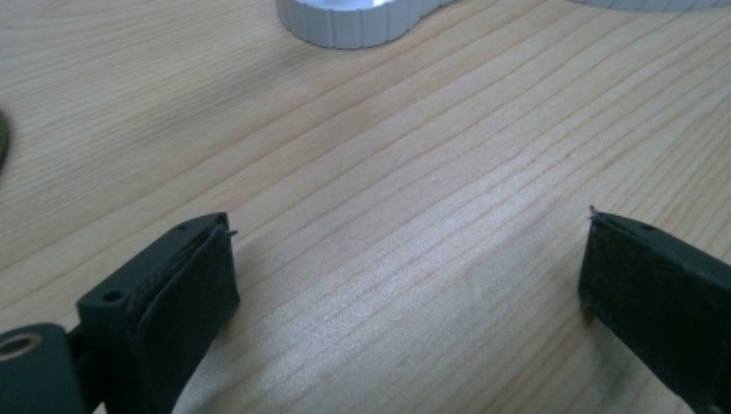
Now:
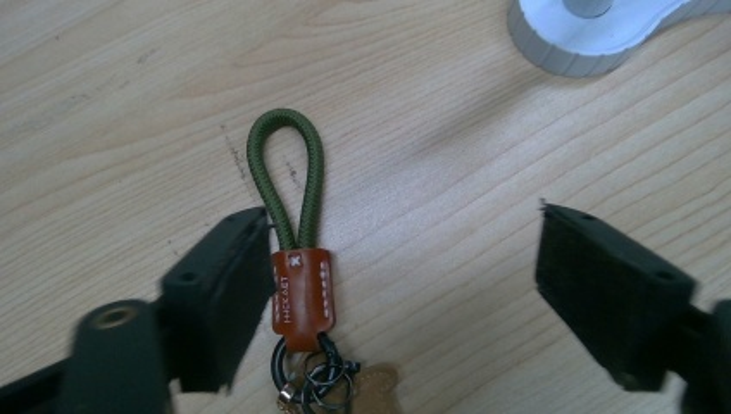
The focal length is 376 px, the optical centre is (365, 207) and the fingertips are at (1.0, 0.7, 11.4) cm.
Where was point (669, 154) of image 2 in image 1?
[464, 118]
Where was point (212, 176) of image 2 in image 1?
out of view
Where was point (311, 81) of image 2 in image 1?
[25, 70]
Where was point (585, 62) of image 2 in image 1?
[348, 26]
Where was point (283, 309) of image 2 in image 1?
out of view
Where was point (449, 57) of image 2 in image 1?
[205, 40]
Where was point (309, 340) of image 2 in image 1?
out of view
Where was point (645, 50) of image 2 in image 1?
[428, 23]
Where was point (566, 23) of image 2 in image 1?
out of view
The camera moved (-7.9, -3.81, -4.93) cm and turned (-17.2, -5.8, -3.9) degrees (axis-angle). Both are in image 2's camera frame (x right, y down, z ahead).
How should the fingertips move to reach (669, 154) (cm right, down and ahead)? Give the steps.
Match in image 1: (464, 118)
Lens distortion: small
Without the rotation = (464, 118) rotated by (17.2, 5.8, 3.9) degrees = (533, -11)
Disparity in y = -11 − 154 = -165 px
Pixels from centre = -11 − 207 = -218 px
Depth = (focal length × move down − pixels from centre × move ahead) ÷ disparity = (376 × (-3.81) − (-218) × (-4.93)) ÷ (-165) = (-1432.56 − 1074.74) ÷ (-165) = -2507.3 ÷ (-165) = 15.2 cm
Right of the camera ≈ 12.5 cm
Down from the camera ≈ -2.2 cm
Offset = (right, down, depth) − fingertips = (12.5, -2.2, 15.2) − (1.0, 0.7, 11.4) = (11.5, -2.9, 3.8) cm
Between the fingers? no
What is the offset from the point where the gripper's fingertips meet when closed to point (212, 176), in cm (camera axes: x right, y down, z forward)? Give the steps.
Match in image 1: out of view, so can't triangulate
Depth ≈ 16.9 cm
Right of the camera = (x − centre x) × depth ÷ focal length = (212 − 365) × 16.9 ÷ 376 = -6.9 cm
Down from the camera = (y − centre y) × depth ÷ focal length = (176 − 207) × 16.9 ÷ 376 = -1.4 cm
Offset = (right, down, depth) − fingertips = (-6.9, -1.4, 16.9) − (1.0, 0.7, 11.4) = (-7.9, -2.1, 5.5) cm
Between the fingers? no
